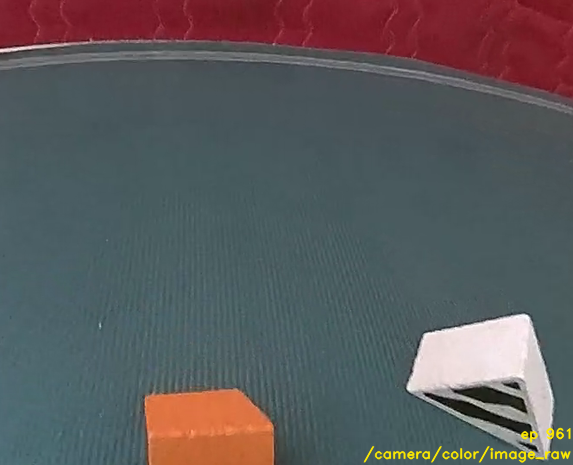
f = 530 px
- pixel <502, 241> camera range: 25.0 cm
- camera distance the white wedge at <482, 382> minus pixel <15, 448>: 2.6 cm
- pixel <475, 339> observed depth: 16.8 cm
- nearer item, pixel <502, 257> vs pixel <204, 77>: pixel <502, 257>
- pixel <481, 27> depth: 44.3 cm
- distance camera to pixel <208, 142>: 27.2 cm
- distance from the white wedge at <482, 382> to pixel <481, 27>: 39.2 cm
